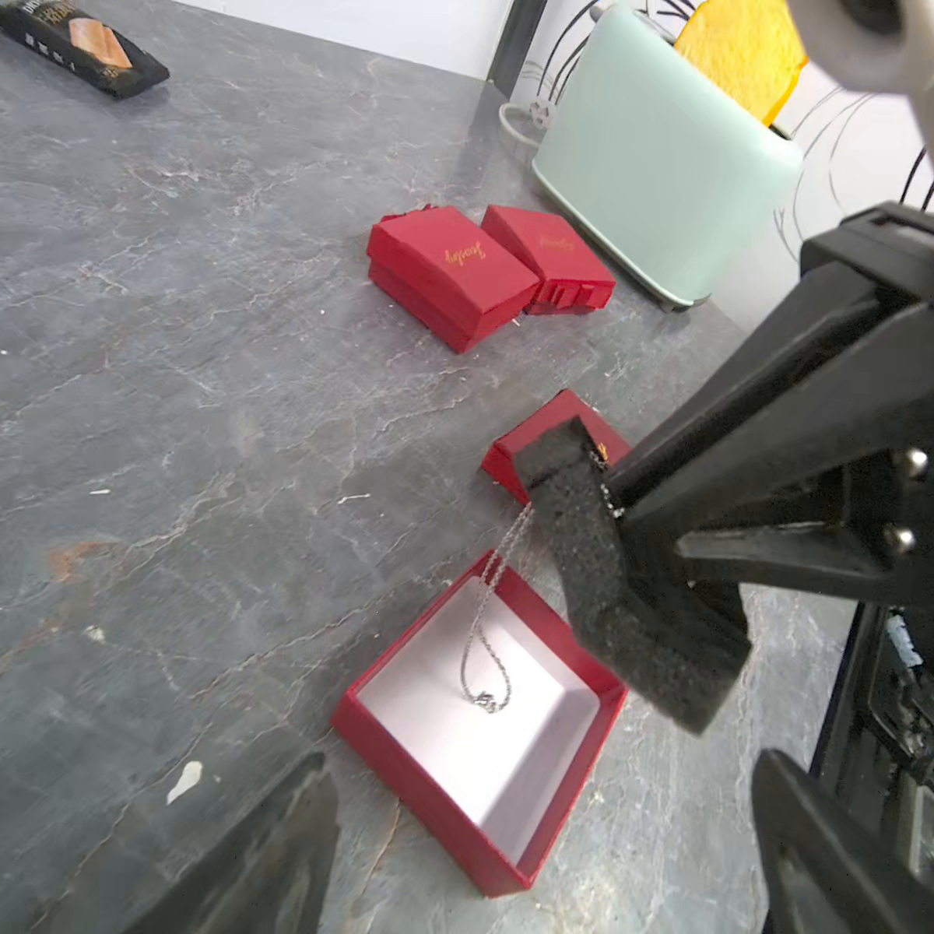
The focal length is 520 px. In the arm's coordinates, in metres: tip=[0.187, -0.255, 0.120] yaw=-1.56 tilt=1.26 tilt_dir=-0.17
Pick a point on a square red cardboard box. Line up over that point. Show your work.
Square red cardboard box: pixel (488, 776)
Where the gripper would land: (370, 863)
Gap right in the picture ≈ 0.038 m
Gap up in the picture ≈ 0.029 m
Picture right, in the arm's axes = (cos(yaw), sin(yaw)) = (cos(-1.56), sin(-1.56)) = (0.011, -1.000)
Picture up, in the arm's axes = (-sin(yaw), cos(yaw)) = (1.000, 0.011)
Move = gap right * picture right + gap up * picture up = 0.038 * (0.011, -1.000) + 0.029 * (1.000, 0.011) = (0.029, -0.038) m
Target = tip + move = (0.187, -0.255) + (0.029, -0.038) = (0.216, -0.293) m
Length of the move = sqrt(0.029^2 + (-0.038)^2) = 0.048 m
Lined up to begin with (within 0.02 m)? 0.048 >= 0.02, so no
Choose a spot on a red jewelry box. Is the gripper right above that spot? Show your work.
Red jewelry box: pixel (441, 267)
Where the gripper would land: (370, 863)
Gap right in the picture ≈ -0.029 m, ignoring height (the point only appears right of the landing spot because of the viewpoint)
Gap up in the picture ≈ 0.274 m
Picture right, in the arm's axes = (cos(yaw), sin(yaw)) = (cos(-1.56), sin(-1.56)) = (0.011, -1.000)
Picture up, in the arm's axes = (-sin(yaw), cos(yaw)) = (1.000, 0.011)
Move = gap right * picture right + gap up * picture up = -0.029 * (0.011, -1.000) + 0.274 * (1.000, 0.011) = (0.274, 0.032) m
Target = tip + move = (0.187, -0.255) + (0.274, 0.032) = (0.461, -0.223) m
Length of the move = sqrt(0.274^2 + 0.032^2) = 0.276 m
Lined up (within 0.02 m)? 0.276 >= 0.02, so no
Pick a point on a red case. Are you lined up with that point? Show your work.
Red case: pixel (540, 238)
Where the gripper would land: (370, 863)
Gap right in the picture ≈ 0.039 m
Gap up in the picture ≈ 0.380 m
Picture right, in the arm's axes = (cos(yaw), sin(yaw)) = (cos(-1.56), sin(-1.56)) = (0.011, -1.000)
Picture up, in the arm's axes = (-sin(yaw), cos(yaw)) = (1.000, 0.011)
Move = gap right * picture right + gap up * picture up = 0.039 * (0.011, -1.000) + 0.380 * (1.000, 0.011) = (0.380, -0.035) m
Target = tip + move = (0.187, -0.255) + (0.380, -0.035) = (0.567, -0.290) m
Length of the move = sqrt(0.380^2 + (-0.035)^2) = 0.382 m
Lined up (within 0.02 m)? 0.382 >= 0.02, so no
